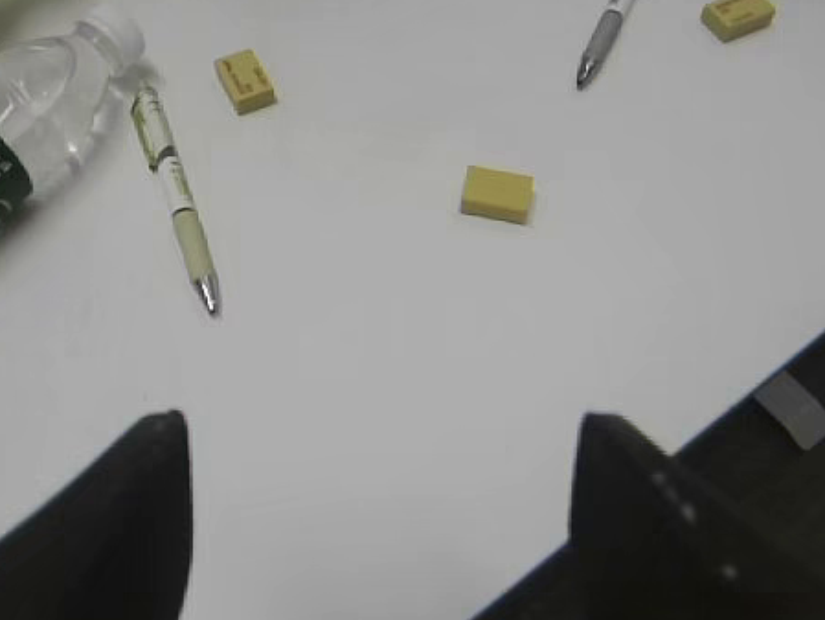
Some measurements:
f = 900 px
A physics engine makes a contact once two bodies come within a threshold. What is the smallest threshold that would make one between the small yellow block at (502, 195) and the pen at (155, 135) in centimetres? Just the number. 11.6
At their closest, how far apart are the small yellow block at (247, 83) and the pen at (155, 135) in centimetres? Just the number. 3.2
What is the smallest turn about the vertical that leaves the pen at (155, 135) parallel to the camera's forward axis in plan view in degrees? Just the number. 26
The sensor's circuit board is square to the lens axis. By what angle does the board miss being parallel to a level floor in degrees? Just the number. 31
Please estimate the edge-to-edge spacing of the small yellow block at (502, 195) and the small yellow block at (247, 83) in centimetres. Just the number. 10.7
